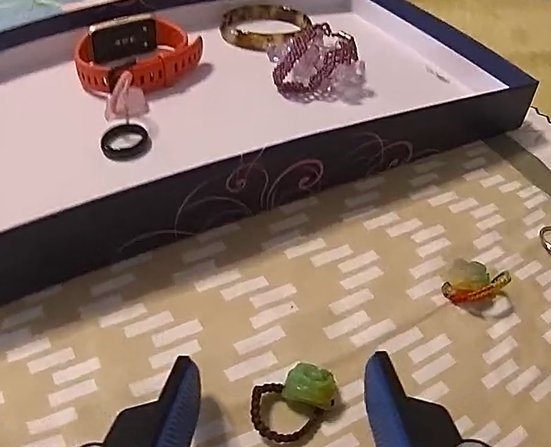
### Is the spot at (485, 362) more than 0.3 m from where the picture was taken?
No.

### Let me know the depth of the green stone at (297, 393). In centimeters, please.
Estimated at 13 cm.

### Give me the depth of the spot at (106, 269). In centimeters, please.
Looks like 16 cm.

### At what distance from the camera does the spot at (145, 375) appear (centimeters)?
That's 13 cm.

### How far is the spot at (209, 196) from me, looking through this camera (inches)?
Roughly 6 in.

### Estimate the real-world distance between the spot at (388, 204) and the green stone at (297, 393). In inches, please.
Roughly 4 in.

